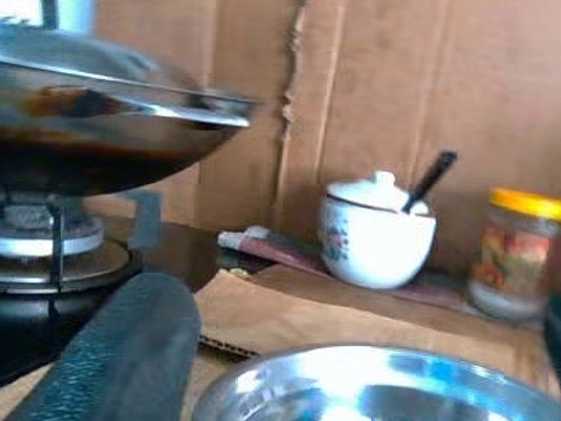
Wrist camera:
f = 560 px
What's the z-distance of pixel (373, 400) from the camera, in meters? 0.257 m
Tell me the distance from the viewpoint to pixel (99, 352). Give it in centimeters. 6.9 cm
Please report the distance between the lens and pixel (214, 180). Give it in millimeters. 720 mm
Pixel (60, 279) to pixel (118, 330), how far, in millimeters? 379 mm
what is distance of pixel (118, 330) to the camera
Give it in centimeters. 7.4 cm
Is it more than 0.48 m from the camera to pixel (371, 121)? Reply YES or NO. YES
